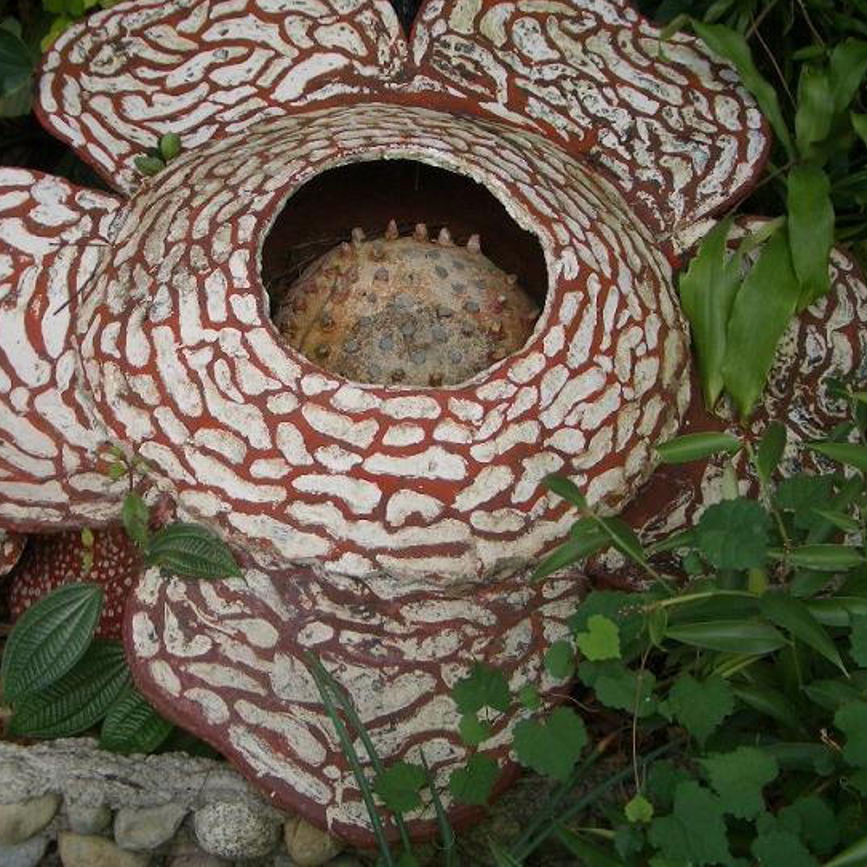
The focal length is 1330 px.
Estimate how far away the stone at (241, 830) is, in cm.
130.0
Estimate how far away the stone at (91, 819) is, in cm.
142.5
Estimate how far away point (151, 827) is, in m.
1.395
